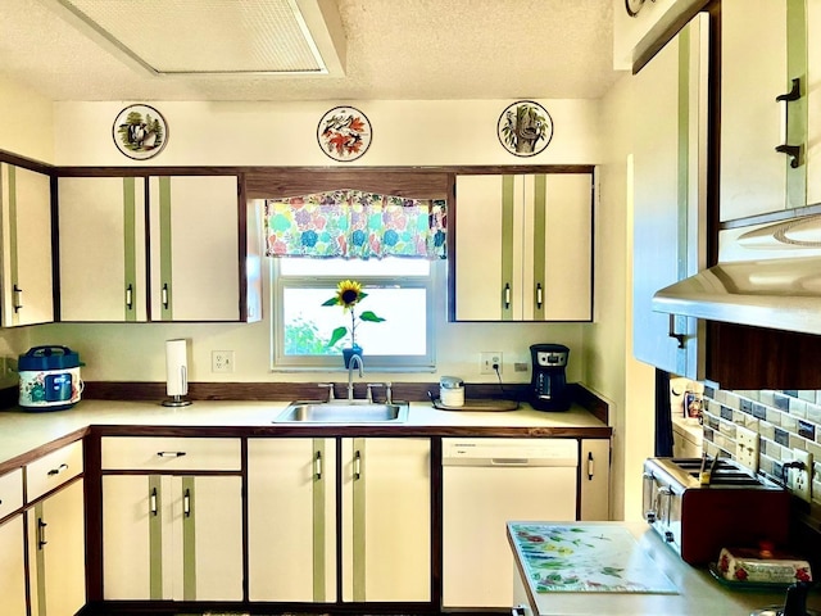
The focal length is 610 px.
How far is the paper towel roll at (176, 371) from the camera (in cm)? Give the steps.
Edges: (176, 339), (177, 396)
True span ≈ 28.8 cm
Apparent span = √((177 − 176)² + (396 − 339)²) = 57 px
Distance = focal length × true span ÷ apparent span = 610 × 28.8 ÷ 57 = 308.2 cm
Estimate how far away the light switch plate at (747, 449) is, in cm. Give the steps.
Edges: (747, 428), (746, 468)
True span ≈ 11.1 cm
Apparent span = √((747 − 746)² + (468 − 428)²) = 40 px
Distance = focal length × true span ÷ apparent span = 610 × 11.1 ÷ 40 = 169.3 cm
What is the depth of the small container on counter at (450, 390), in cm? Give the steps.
Edges: (451, 376), (451, 408)
True span ≈ 15.8 cm
Apparent span = 408 − 376 = 32 px
Distance = focal length × true span ÷ apparent span = 610 × 15.8 ÷ 32 = 301.2 cm
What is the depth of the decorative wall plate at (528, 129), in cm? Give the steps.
Edges: (525, 99), (525, 157)
True span ≈ 27.8 cm
Apparent span = 157 − 99 = 58 px
Distance = focal length × true span ÷ apparent span = 610 × 27.8 ÷ 58 = 292.4 cm
